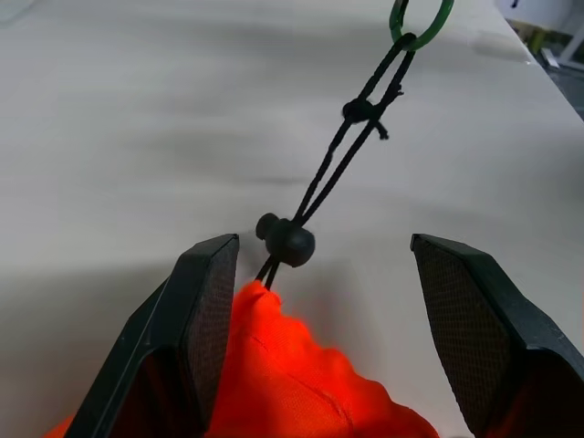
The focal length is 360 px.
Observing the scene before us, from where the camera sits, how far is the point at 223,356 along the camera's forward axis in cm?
8.3

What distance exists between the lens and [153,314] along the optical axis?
0.06 meters

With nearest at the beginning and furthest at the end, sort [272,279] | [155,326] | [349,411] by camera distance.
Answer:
[155,326] < [349,411] < [272,279]

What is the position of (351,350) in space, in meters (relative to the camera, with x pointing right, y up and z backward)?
(0.018, -0.039, -0.107)

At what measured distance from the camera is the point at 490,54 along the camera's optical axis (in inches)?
11.55

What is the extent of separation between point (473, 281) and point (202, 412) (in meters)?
0.06

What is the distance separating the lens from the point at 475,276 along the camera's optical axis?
0.235 ft

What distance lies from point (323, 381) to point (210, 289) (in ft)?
0.13

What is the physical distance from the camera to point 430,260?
3.60 inches

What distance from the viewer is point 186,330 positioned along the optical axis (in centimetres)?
6.1

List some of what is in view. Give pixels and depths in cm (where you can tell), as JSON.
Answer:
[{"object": "green ring", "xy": [420, 23]}, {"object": "round toggle", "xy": [287, 243], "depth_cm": 9.6}, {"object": "orange pouch", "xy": [301, 383], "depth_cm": 9.1}, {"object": "black cord", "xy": [338, 169]}]

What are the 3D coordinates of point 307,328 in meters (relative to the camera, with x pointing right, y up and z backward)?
(0.005, -0.033, -0.111)

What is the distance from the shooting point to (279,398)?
8.8 centimetres

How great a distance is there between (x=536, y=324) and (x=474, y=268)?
1.5 centimetres

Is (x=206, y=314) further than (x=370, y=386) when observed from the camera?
No

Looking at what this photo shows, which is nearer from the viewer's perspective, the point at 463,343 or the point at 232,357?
the point at 463,343

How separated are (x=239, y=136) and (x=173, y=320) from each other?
4.92 inches

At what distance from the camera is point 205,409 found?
68 millimetres
